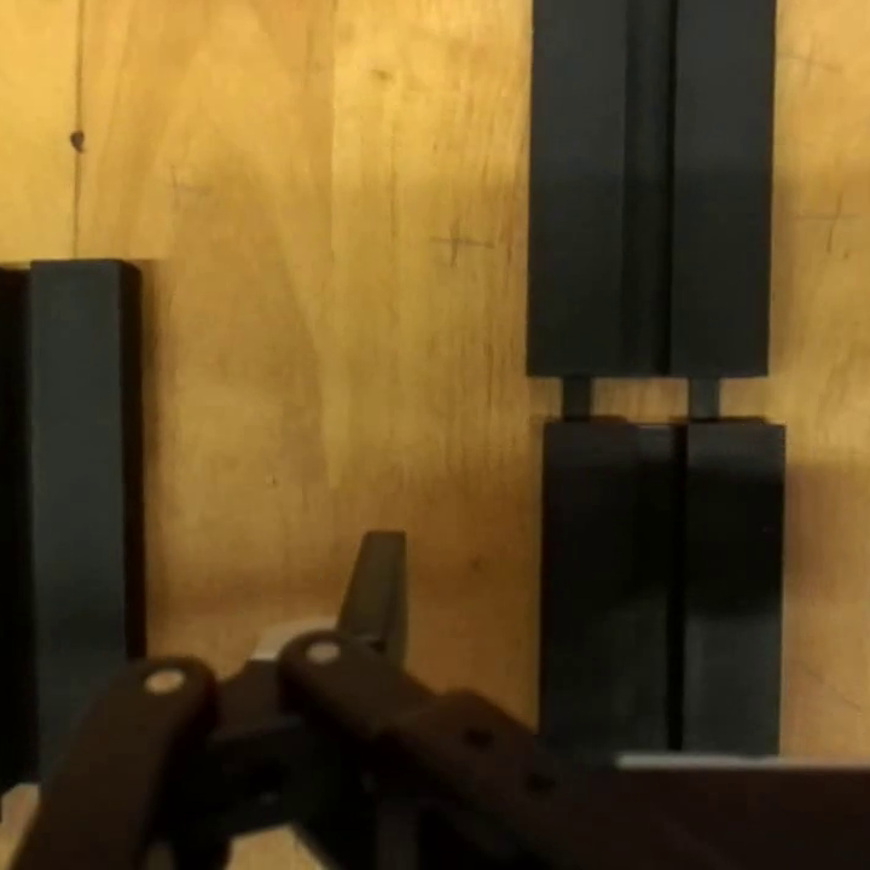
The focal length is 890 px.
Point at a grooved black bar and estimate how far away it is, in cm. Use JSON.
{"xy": [86, 372], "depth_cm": 24.6}
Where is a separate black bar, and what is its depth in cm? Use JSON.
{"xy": [731, 569], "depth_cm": 23.3}
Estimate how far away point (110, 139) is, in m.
0.259
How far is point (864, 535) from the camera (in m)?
0.245
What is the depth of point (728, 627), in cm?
23.3
